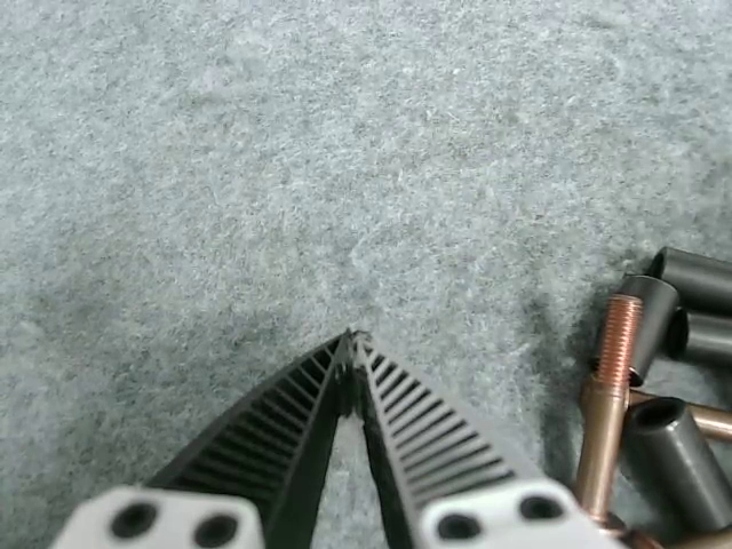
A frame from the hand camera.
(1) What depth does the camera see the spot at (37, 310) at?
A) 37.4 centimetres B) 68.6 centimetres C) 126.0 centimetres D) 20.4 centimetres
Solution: D
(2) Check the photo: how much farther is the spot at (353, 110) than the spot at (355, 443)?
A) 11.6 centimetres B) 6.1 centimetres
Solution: B
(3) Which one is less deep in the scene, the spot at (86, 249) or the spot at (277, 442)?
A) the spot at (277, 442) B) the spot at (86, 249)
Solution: A
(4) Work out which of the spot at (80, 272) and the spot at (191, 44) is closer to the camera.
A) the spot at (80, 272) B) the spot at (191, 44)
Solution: A
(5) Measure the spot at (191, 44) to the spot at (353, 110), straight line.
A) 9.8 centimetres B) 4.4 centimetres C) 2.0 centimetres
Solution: A
